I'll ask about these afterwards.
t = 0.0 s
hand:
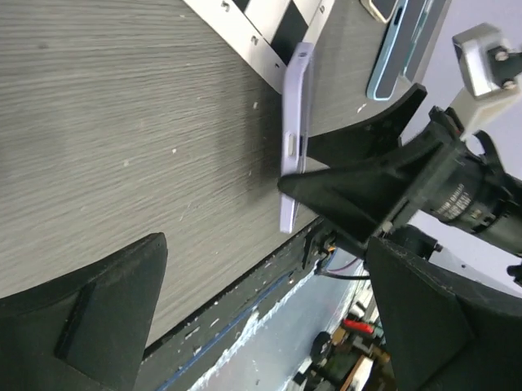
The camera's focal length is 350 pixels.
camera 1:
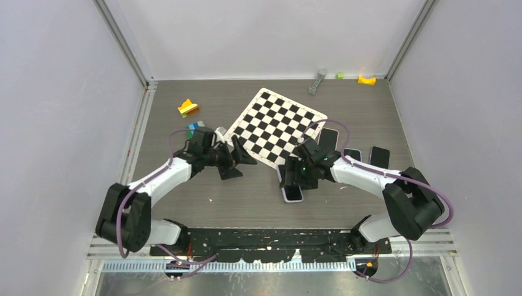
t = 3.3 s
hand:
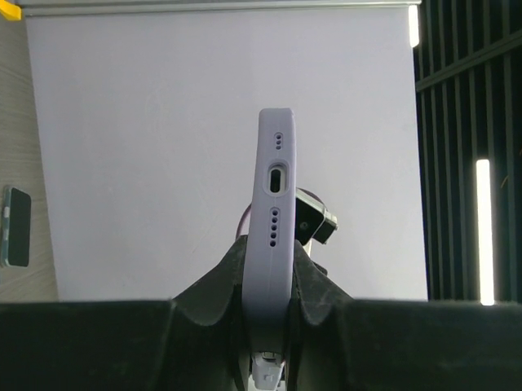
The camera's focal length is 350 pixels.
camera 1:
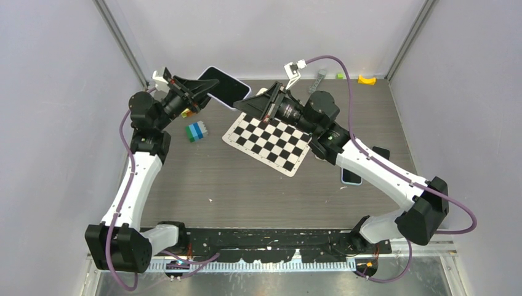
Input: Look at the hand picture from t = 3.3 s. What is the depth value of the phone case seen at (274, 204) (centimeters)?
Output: 10.1
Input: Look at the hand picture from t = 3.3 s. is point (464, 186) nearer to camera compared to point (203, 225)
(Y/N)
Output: N
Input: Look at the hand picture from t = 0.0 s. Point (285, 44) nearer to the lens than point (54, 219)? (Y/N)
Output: N
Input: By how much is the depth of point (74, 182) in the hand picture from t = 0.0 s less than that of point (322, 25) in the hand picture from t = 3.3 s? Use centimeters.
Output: 69.4
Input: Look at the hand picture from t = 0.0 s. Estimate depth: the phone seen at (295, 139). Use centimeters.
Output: 25.8
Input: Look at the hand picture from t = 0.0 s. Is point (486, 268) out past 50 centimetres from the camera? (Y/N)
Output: Y
